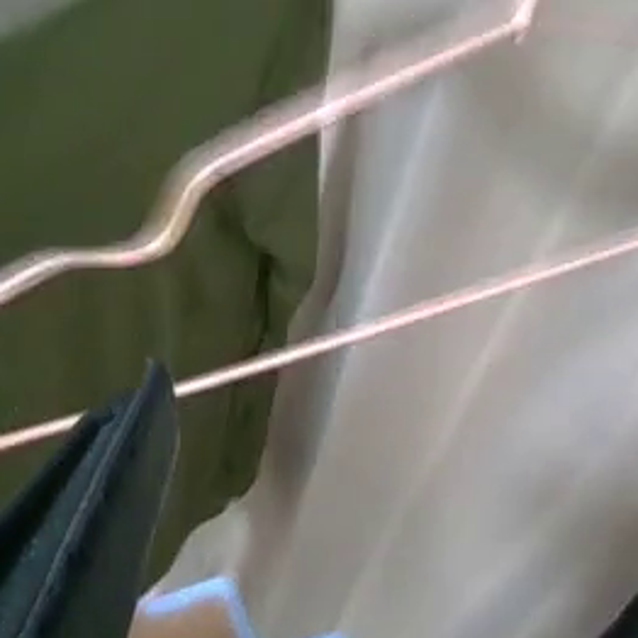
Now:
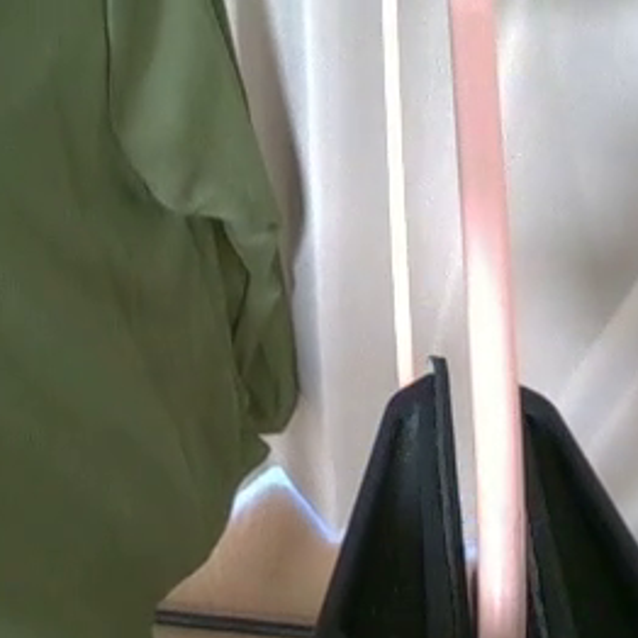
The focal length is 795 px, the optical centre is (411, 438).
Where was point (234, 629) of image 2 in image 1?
out of view
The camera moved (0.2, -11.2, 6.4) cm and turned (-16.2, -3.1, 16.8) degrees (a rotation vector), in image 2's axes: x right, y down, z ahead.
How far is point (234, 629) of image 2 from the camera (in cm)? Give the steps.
In image 1: out of view, so can't triangulate
Depth ≈ 103.3 cm
